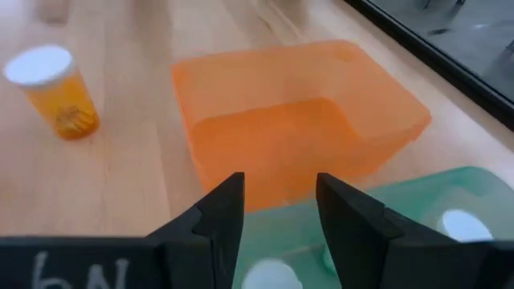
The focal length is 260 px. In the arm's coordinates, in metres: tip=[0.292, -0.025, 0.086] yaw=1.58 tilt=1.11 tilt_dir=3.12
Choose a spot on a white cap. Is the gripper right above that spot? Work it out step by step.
White cap: pixel (42, 64)
Where the gripper would land: (262, 266)
Error right in the image ≈ -0.168 m
Error up in the image ≈ 0.112 m
Image right, in the arm's axes = (cos(yaw), sin(yaw)) = (cos(1.58), sin(1.58)) = (-0.009, 1.000)
Image up, in the arm's axes = (-sin(yaw), cos(yaw)) = (-1.000, -0.009)
Move = error right · image right + error up · image up = -0.168 · (-0.009, 1.000) + 0.112 · (-1.000, -0.009) = (-0.110, -0.169) m
Target = tip + move = (0.292, -0.025) + (-0.110, -0.169) = (0.182, -0.194) m
Distance to move = √((-0.110)² + (-0.169)²) = 0.202 m
Lined up (within 0.02 m)? 0.202 ≥ 0.02, so no
